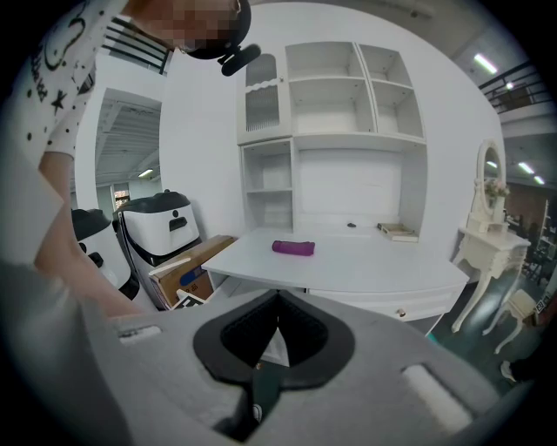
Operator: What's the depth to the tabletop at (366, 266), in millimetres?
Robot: 386 millimetres
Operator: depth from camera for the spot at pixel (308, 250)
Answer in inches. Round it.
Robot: 19 inches
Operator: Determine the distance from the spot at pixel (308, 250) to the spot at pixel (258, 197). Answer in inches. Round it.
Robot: 20 inches
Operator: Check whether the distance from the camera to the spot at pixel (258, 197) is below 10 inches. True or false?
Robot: false
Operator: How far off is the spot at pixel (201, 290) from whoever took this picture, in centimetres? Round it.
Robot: 67 centimetres
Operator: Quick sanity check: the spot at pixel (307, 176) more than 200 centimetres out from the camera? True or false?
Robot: false
